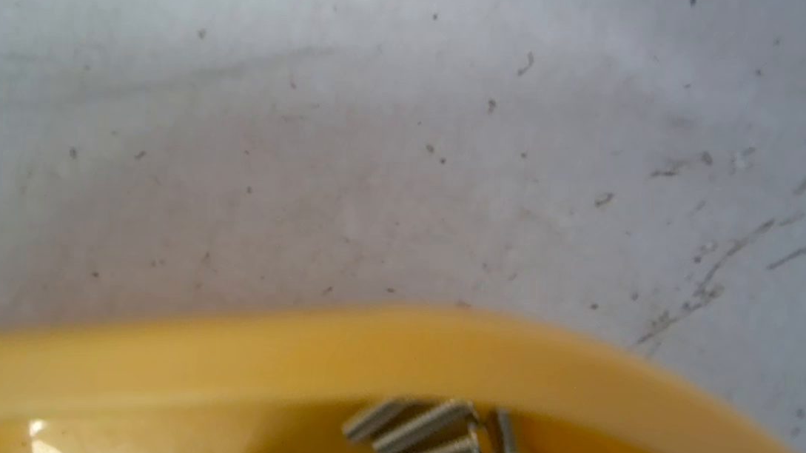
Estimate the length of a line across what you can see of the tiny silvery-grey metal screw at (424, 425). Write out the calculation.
Physical size: about 2.1 cm
Edges: (375, 450), (470, 403)
Size in pixels = sqrt((470 - 375)^2 + (450 - 403)^2) = 106 px
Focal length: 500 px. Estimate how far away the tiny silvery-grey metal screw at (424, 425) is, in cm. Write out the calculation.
Distance = focal length * physical size / size in pixels = 500 * 2.1 / 106 = 9.9 cm
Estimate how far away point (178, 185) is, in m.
0.10
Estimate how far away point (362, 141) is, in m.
0.10
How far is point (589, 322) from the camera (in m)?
0.10
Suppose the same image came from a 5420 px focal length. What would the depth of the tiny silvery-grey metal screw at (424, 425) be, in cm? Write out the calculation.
Distance = focal length * physical size / size in pixels = 5420 * 2.1 / 106 = 107.4 cm
